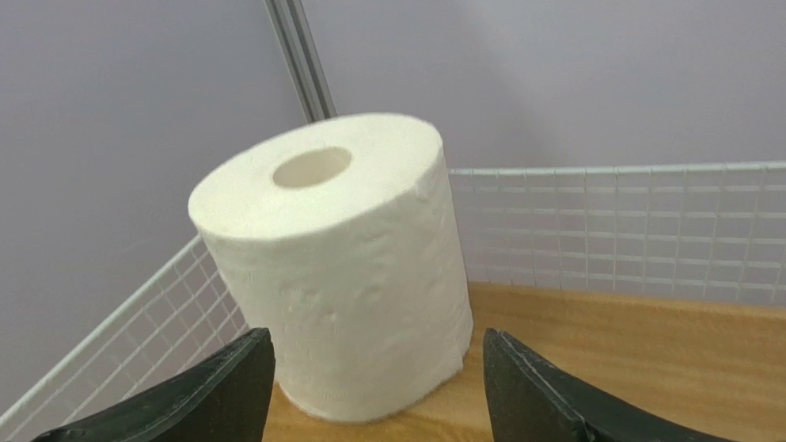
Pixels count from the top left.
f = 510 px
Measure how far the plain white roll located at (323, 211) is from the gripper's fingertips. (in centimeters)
5.7cm
